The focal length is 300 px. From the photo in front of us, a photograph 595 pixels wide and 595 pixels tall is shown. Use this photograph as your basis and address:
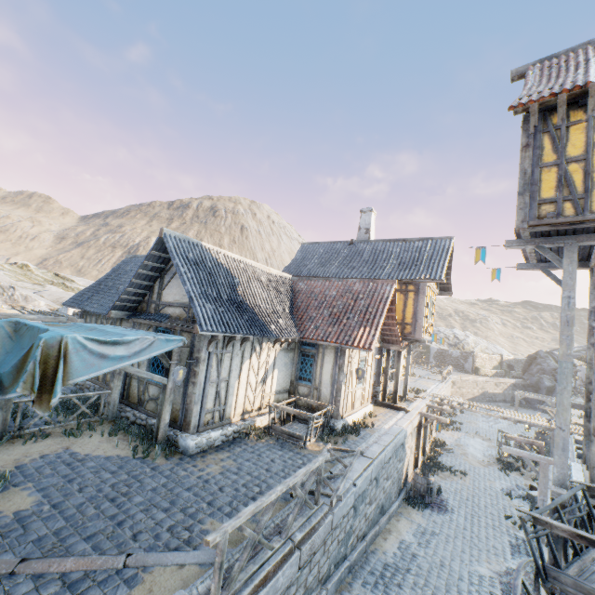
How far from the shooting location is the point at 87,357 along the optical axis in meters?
6.58

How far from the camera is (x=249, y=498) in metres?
6.57

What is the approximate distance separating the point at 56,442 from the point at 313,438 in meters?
7.40

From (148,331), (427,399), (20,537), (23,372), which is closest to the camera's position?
(20,537)

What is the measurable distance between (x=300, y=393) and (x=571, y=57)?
45.7ft

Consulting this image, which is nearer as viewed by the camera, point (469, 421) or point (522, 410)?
point (469, 421)

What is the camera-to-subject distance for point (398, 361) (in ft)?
54.2

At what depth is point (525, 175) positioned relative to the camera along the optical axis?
291 inches

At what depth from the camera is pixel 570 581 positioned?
4469mm

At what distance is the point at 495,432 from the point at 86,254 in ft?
278

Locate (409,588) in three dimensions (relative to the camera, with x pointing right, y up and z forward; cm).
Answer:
(283, -736, 752)

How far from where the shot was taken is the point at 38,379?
585 cm

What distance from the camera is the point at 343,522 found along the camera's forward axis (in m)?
7.31

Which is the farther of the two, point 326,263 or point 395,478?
point 326,263

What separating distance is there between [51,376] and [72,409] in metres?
4.90

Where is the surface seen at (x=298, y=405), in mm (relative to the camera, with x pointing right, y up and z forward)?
(59, -4562, 12531)

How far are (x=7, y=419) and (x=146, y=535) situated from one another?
220 inches

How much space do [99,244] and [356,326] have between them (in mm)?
84641

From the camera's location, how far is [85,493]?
6055 mm

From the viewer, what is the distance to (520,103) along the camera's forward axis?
23.9 feet

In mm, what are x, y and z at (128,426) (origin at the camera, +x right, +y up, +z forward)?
(-5260, -4014, 9273)

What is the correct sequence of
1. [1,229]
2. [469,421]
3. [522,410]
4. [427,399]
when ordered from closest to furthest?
1. [427,399]
2. [469,421]
3. [522,410]
4. [1,229]

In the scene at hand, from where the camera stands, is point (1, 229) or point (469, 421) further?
point (1, 229)
